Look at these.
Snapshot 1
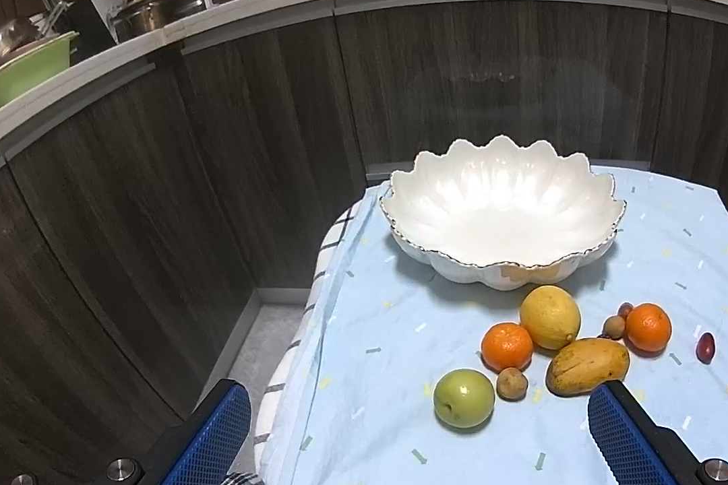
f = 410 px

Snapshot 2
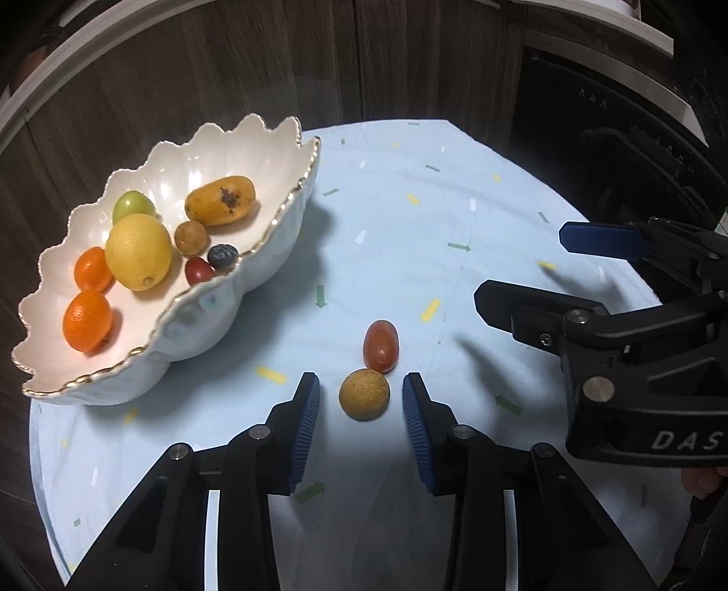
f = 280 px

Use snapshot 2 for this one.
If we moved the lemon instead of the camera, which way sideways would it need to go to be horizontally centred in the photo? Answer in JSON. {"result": "right"}
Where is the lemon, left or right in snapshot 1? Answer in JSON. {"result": "right"}
